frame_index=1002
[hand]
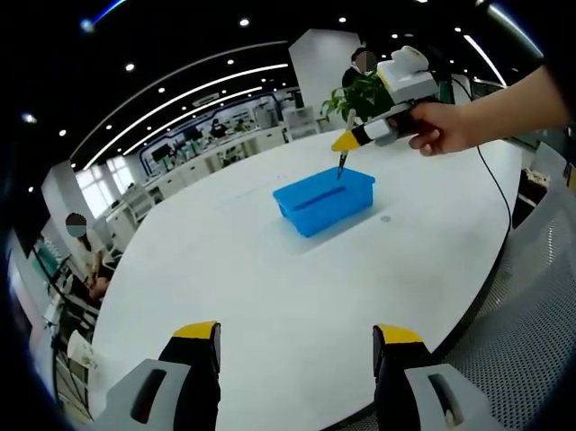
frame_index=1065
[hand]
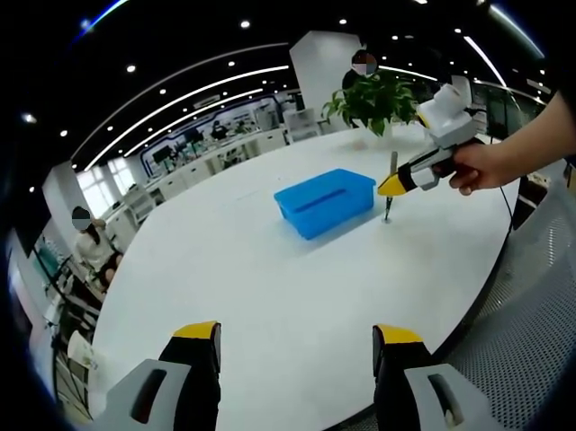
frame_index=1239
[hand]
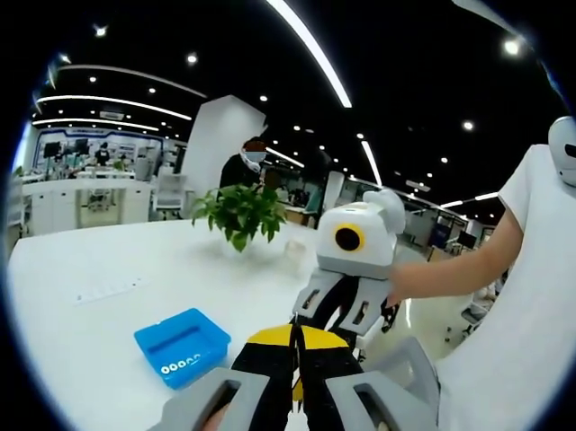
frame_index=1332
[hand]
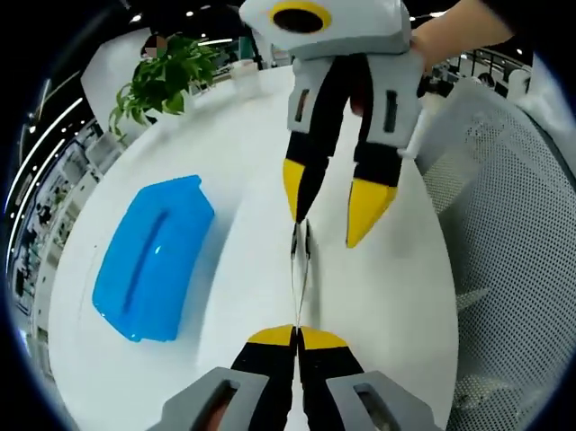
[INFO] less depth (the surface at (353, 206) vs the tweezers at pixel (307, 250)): The surface at (353, 206).
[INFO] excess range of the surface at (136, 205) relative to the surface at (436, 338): 7 cm.
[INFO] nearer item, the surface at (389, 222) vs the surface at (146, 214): The surface at (389, 222).
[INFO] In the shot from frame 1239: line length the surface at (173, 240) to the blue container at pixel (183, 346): 60 cm.
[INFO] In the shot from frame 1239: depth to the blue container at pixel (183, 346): 29 cm.
